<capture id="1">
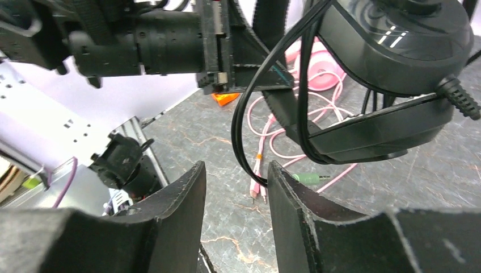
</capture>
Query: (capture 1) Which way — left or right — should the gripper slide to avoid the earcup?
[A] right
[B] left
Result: B
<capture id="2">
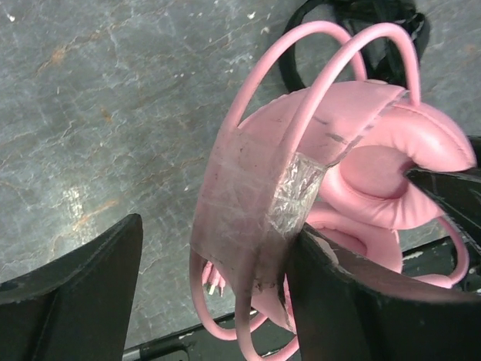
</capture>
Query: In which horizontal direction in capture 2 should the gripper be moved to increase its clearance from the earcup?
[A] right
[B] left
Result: B
